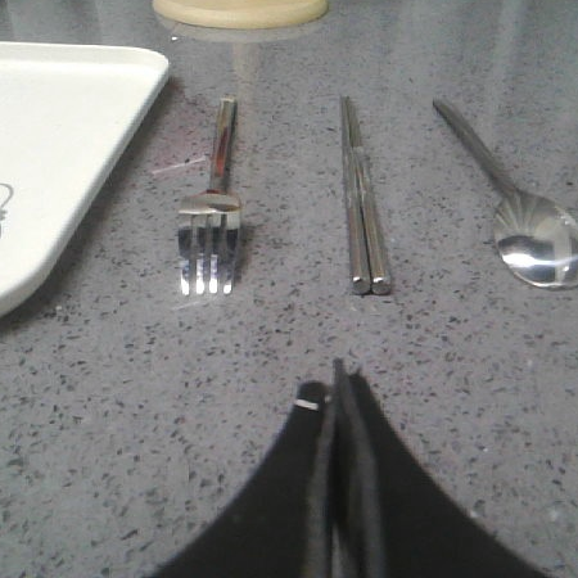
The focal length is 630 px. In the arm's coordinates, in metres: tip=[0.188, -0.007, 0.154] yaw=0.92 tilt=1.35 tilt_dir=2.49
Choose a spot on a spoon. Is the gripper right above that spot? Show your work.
Spoon: pixel (541, 244)
Spot straight below the gripper: (345, 574)
Offset right in the picture ≈ 0.082 m
Offset up in the picture ≈ 0.135 m
Picture right, in the arm's axes = (cos(yaw), sin(yaw)) = (cos(0.92), sin(0.92)) = (0.606, 0.796)
Picture up, in the arm's axes = (-sin(yaw), cos(yaw)) = (-0.796, 0.606)
Move = offset right × picture right + offset up × picture up = 0.082 × (0.606, 0.796) + 0.135 × (-0.796, 0.606) = (-0.058, 0.147) m
Goal = tip + move = (0.188, -0.007) + (-0.058, 0.147) = (0.130, 0.140) m
Length of the move = √((-0.058)² + 0.147²) = 0.158 m
Lined up (within 0.02 m)? 0.158 ≥ 0.02, so no
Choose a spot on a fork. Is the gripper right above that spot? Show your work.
Fork: pixel (210, 215)
Spot straight below the gripper: (345, 574)
Offset right in the picture ≈ -0.046 m
Offset up in the picture ≈ 0.123 m
Picture right, in the arm's axes = (cos(yaw), sin(yaw)) = (cos(0.92), sin(0.92)) = (0.606, 0.796)
Picture up, in the arm's axes = (-sin(yaw), cos(yaw)) = (-0.796, 0.606)
Move = offset right × picture right + offset up × picture up = -0.046 × (0.606, 0.796) + 0.123 × (-0.796, 0.606) = (-0.126, 0.038) m
Goal = tip + move = (0.188, -0.007) + (-0.126, 0.038) = (0.062, 0.031) m
Length of the move = √((-0.126)² + 0.038²) = 0.132 m
Lined up (within 0.02 m)? 0.132 ≥ 0.02, so no
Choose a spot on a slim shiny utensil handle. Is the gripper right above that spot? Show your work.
Slim shiny utensil handle: pixel (490, 166)
Spot straight below the gripper: (345, 574)
Offset right in the picture ≈ 0.075 m
Offset up in the picture ≈ 0.200 m
Picture right, in the arm's axes = (cos(yaw), sin(yaw)) = (cos(0.92), sin(0.92)) = (0.606, 0.796)
Picture up, in the arm's axes = (-sin(yaw), cos(yaw)) = (-0.796, 0.606)
Move = offset right × picture right + offset up × picture up = 0.075 × (0.606, 0.796) + 0.200 × (-0.796, 0.606) = (-0.114, 0.181) m
Goal = tip + move = (0.188, -0.007) + (-0.114, 0.181) = (0.074, 0.174) m
Length of the move = √((-0.114)² + 0.181²) = 0.214 m
Lined up (within 0.02 m)? 0.214 ≥ 0.02, so no
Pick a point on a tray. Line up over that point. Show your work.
Tray: pixel (27, 125)
Spot straight below the gripper: (345, 574)
Offset right in the picture ≈ -0.159 m
Offset up in the picture ≈ 0.235 m
Picture right, in the arm's axes = (cos(yaw), sin(yaw)) = (cos(0.92), sin(0.92)) = (0.606, 0.796)
Picture up, in the arm's axes = (-sin(yaw), cos(yaw)) = (-0.796, 0.606)
Move = offset right × picture right + offset up × picture up = -0.159 × (0.606, 0.796) + 0.235 × (-0.796, 0.606) = (-0.283, 0.016) m
Goal = tip + move = (0.188, -0.007) + (-0.283, 0.016) = (-0.095, 0.009) m
Length of the move = √((-0.283)² + 0.016²) = 0.283 m
Lined up before the move (within 0.02 m)? 0.283 ≥ 0.02, so no
